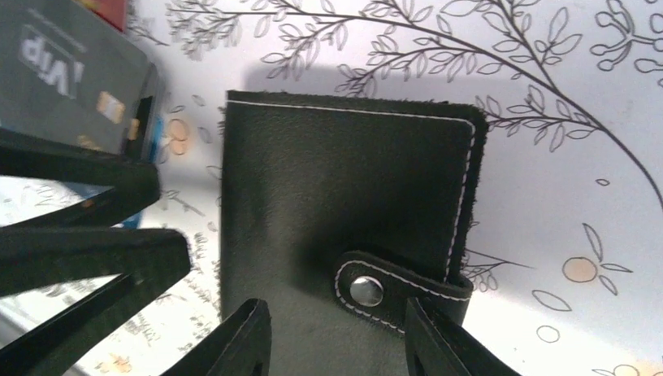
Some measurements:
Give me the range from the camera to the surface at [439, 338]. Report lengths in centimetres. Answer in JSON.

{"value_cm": 6.9}

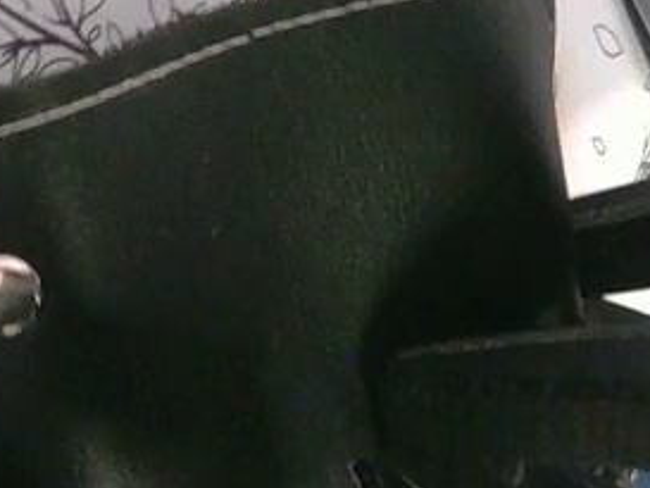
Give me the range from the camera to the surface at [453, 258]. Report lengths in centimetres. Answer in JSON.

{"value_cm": 11.7}

